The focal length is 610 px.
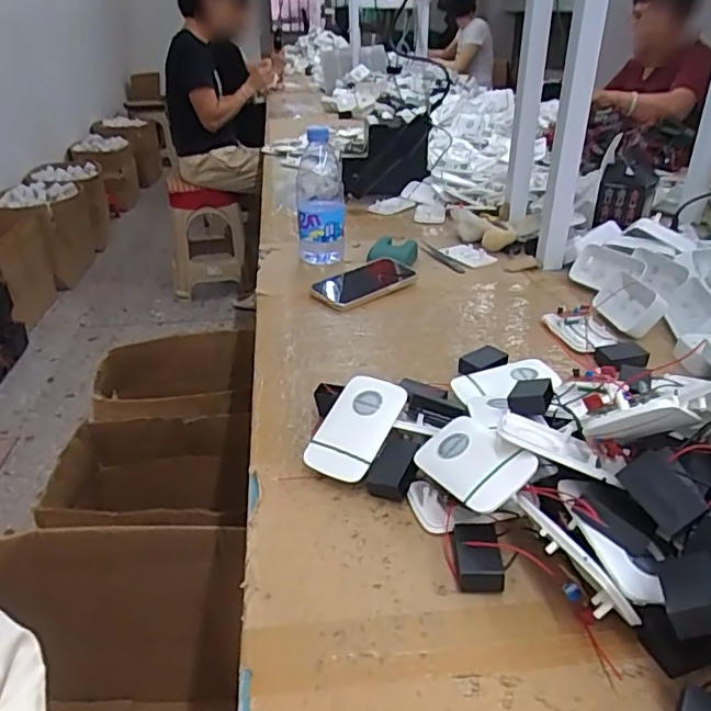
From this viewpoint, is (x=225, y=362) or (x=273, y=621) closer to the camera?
(x=273, y=621)

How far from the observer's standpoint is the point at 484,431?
474mm

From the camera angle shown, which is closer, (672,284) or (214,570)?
(672,284)

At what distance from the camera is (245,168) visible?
243.3cm

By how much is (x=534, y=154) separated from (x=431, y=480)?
1.328 meters

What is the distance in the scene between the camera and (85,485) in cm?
131.3

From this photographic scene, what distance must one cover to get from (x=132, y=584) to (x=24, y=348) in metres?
1.495

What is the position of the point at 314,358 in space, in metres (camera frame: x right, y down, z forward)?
(-0.045, 0.003, 0.676)

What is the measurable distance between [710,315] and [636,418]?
397mm

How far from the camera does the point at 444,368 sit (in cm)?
64.8

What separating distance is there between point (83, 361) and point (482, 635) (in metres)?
2.073

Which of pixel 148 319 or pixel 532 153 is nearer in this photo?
pixel 532 153

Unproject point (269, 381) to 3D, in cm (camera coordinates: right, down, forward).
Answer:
(-9.0, 2.7, 64.0)

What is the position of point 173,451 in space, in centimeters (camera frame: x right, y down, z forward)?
(-38.5, 20.3, 129.8)

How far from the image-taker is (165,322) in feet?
7.961

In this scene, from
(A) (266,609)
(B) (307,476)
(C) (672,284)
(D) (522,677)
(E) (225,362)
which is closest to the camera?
(D) (522,677)

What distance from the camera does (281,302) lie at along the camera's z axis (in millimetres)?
797

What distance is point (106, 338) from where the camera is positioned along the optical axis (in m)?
2.356

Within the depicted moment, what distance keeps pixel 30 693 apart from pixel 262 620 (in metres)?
0.131

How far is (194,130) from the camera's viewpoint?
240.4 centimetres

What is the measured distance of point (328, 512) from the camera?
0.468 meters

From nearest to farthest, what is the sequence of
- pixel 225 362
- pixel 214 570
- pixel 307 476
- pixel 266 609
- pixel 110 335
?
pixel 266 609 → pixel 307 476 → pixel 214 570 → pixel 225 362 → pixel 110 335

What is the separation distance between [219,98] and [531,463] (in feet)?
7.325
